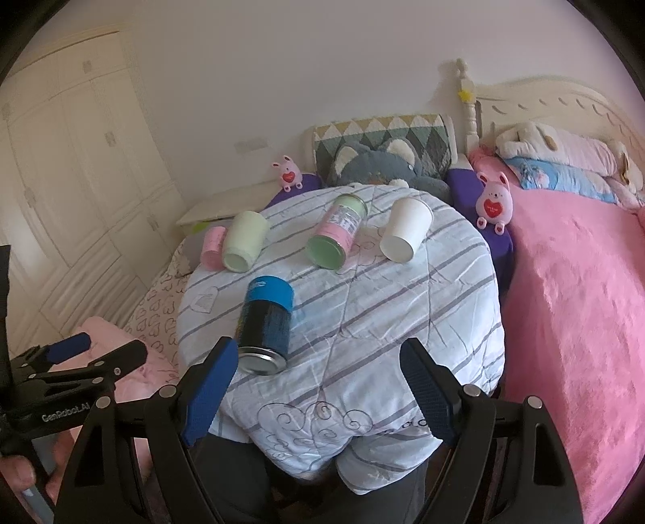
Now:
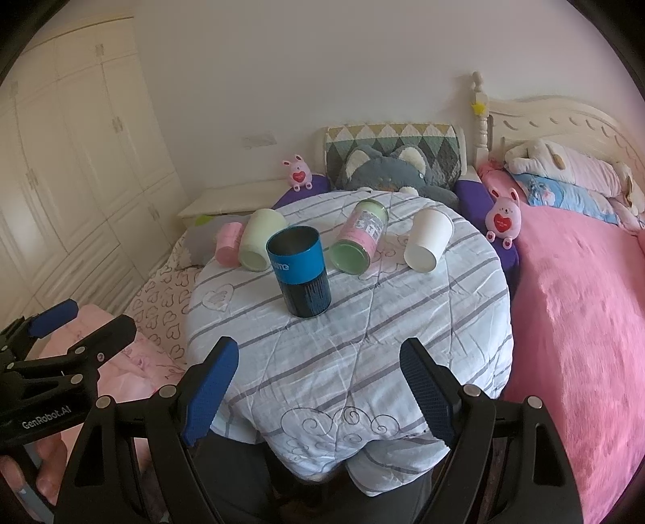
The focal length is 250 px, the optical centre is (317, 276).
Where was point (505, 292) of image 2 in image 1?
[491, 279]
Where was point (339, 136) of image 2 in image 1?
[327, 134]
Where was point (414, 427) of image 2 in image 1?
[389, 423]
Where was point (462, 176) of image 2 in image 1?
[452, 165]
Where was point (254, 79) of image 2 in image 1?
[240, 84]
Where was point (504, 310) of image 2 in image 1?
[490, 298]
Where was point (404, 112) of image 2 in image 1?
[391, 105]
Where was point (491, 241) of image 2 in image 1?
[481, 227]
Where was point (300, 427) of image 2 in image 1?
[276, 422]
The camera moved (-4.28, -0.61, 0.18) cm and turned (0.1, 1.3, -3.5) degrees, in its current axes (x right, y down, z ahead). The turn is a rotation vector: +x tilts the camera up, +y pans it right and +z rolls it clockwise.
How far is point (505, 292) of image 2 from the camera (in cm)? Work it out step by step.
Match in image 1: (491, 279)
Lens distortion: too large to triangulate
Depth by eye: about 29.7 cm
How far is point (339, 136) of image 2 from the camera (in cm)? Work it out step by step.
Match in image 1: (327, 134)
Lens distortion: too large to triangulate
Depth by eye: about 111.3 cm
